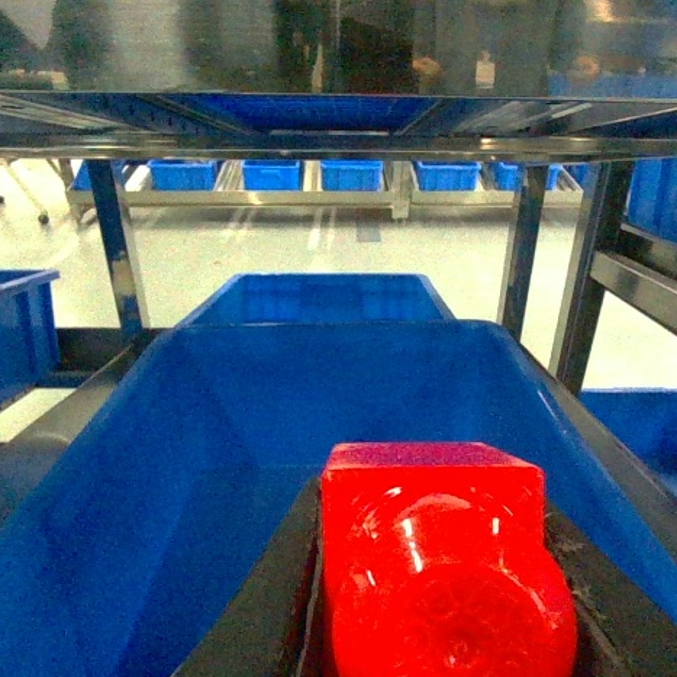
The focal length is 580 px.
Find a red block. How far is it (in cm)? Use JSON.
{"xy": [438, 574], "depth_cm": 6.4}
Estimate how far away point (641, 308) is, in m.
0.798
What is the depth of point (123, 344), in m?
1.027
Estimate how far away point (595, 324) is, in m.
0.982
